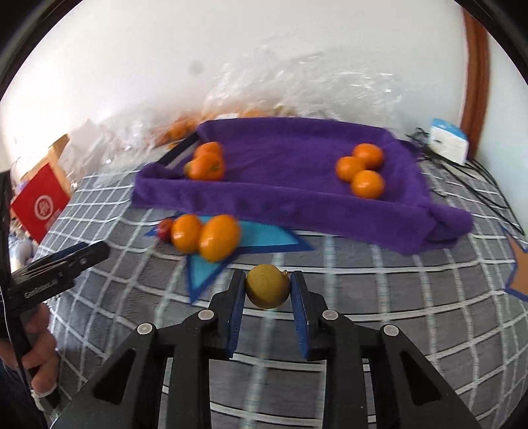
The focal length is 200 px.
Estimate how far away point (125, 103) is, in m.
0.442
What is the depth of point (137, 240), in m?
0.193
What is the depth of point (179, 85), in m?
0.409
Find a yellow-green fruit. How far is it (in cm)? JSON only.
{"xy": [267, 286], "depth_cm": 10.3}
